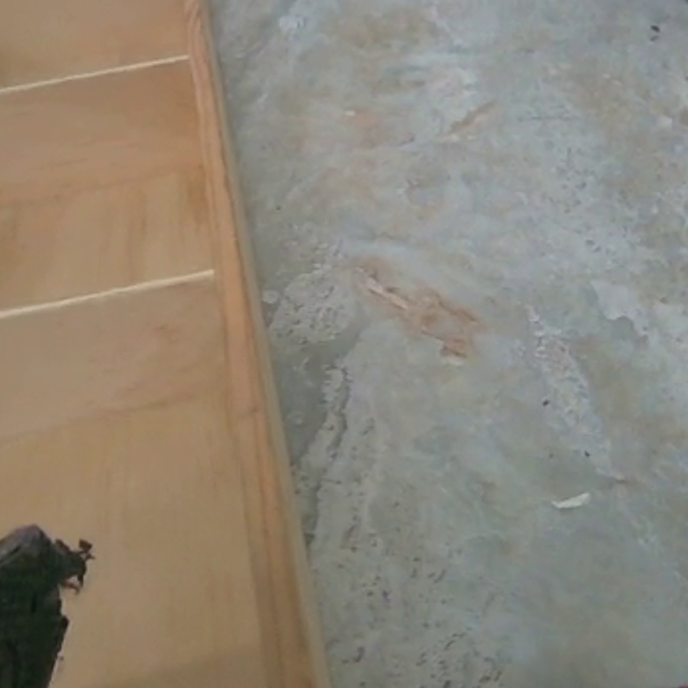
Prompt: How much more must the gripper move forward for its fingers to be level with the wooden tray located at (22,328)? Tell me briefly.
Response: The axial distance from the jaws to the wooden tray located at (22,328) is 9.3 cm.

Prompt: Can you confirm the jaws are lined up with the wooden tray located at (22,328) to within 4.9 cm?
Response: no

